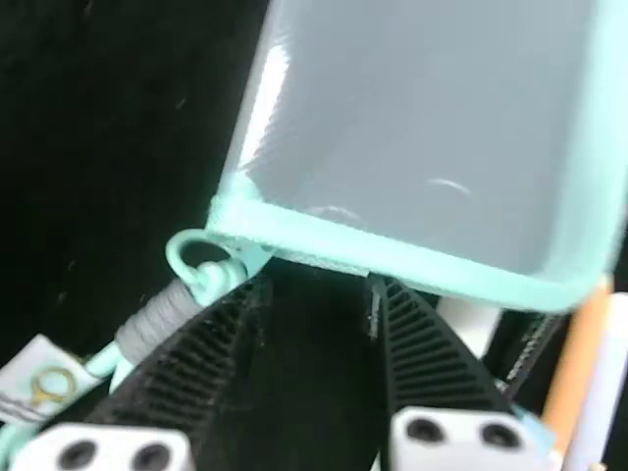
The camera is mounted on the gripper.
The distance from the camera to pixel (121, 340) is 154mm.
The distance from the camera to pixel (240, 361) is 106mm.
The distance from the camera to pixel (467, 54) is 175mm.
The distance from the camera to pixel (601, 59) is 177mm.
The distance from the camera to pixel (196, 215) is 161mm.
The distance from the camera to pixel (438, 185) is 166mm.
